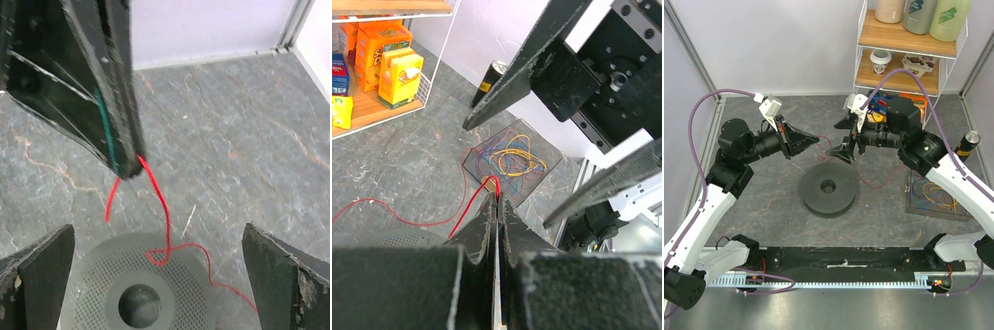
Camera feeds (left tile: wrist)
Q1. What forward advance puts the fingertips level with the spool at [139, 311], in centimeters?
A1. 8.1 centimeters

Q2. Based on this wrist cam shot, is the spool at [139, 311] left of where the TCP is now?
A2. yes

